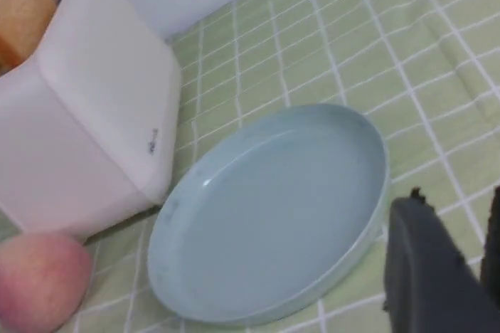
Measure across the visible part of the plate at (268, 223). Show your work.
Real size ≈ 17.9 cm
Edges: (166, 306), (376, 131)
Size in the image = √((376 - 166)² + (306 - 131)²) = 273 px
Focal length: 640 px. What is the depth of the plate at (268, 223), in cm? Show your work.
Depth = focal length × real size / size in the image = 640 × 17.9 / 273 = 42.0 cm
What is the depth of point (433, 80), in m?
0.457
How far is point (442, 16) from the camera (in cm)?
51.0
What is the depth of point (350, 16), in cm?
59.8
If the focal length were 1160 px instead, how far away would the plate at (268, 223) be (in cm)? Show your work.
Depth = focal length × real size / size in the image = 1160 × 17.9 / 273 = 76.1 cm
